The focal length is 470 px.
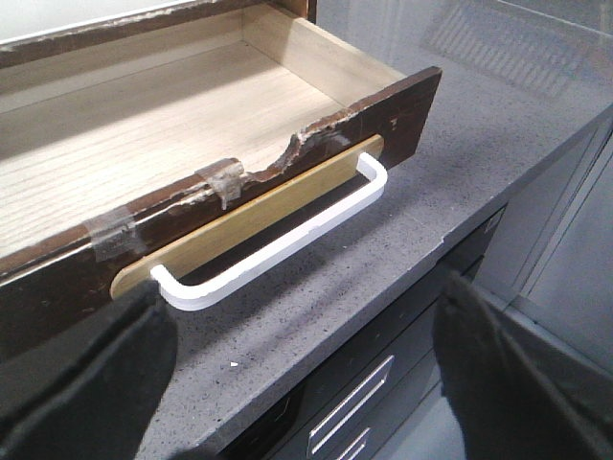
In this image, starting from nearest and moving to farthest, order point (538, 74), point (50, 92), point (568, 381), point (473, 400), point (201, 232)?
point (568, 381) < point (473, 400) < point (201, 232) < point (50, 92) < point (538, 74)

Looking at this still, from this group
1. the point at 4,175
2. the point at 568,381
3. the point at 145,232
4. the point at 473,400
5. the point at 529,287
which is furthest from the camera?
the point at 529,287

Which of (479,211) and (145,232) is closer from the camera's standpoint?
(145,232)

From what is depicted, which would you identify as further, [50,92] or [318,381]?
[318,381]

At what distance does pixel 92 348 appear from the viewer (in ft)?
0.25

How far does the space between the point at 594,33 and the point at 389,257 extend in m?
0.68

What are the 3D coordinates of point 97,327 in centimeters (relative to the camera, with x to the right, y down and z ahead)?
(-3.6, 2.0, 8.1)

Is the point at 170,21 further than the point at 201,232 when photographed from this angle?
Yes

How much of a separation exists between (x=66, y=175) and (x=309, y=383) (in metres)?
0.28

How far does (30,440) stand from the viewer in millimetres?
61

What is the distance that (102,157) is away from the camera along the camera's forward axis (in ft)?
1.12

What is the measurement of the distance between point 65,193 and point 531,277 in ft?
3.90

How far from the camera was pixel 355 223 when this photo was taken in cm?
47.8

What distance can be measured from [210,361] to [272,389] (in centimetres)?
5.3

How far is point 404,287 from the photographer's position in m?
0.45

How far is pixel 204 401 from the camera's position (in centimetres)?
34.4

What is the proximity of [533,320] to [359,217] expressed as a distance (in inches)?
40.39

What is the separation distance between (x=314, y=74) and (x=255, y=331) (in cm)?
23.2

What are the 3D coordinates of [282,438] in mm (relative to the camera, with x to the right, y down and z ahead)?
(-26, 232, 478)

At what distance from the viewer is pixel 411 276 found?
0.45 meters

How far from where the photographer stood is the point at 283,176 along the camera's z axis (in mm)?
273

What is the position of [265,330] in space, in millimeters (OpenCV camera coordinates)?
(-34, 100, 387)

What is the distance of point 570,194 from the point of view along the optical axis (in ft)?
3.36
